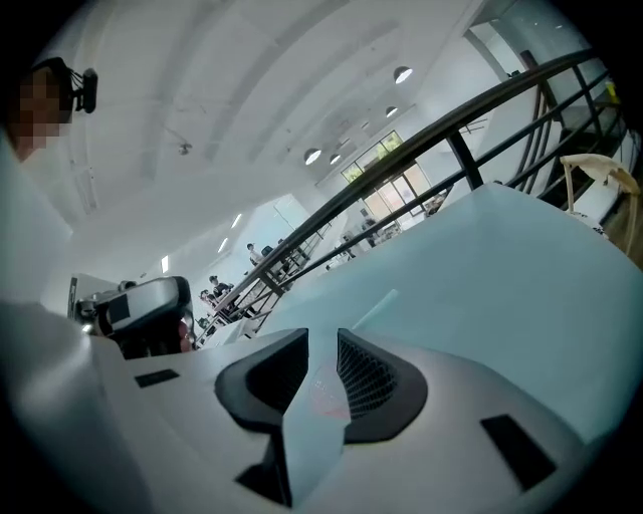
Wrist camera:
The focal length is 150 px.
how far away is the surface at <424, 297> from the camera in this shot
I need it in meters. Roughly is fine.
0.29 m
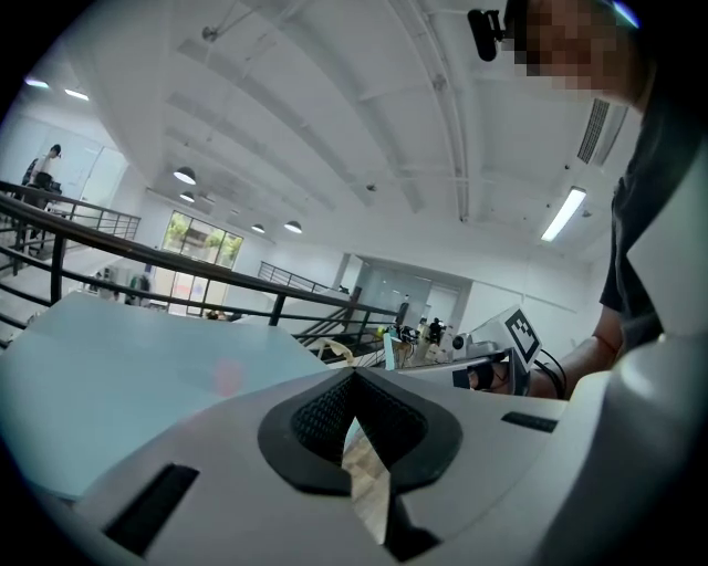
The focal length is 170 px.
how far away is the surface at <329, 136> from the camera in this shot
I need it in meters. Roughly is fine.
2.70 m
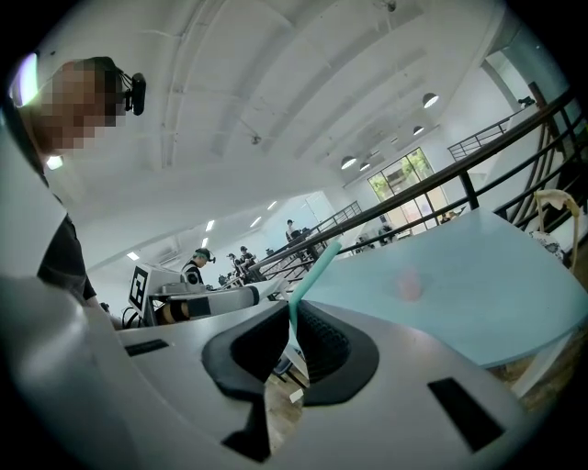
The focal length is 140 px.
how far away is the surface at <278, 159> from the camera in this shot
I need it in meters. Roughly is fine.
4.29 m
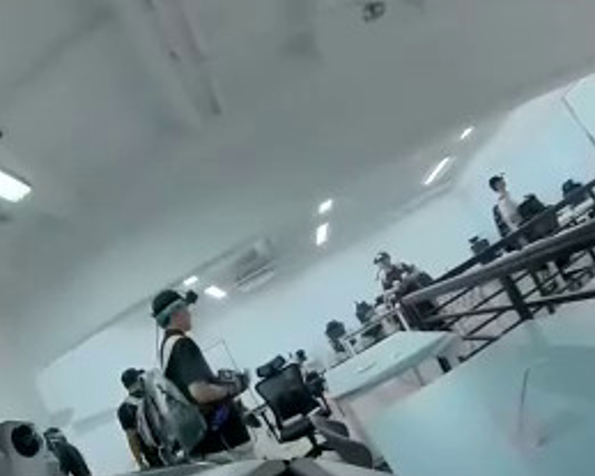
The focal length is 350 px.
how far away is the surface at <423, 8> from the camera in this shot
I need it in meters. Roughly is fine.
3.84 m
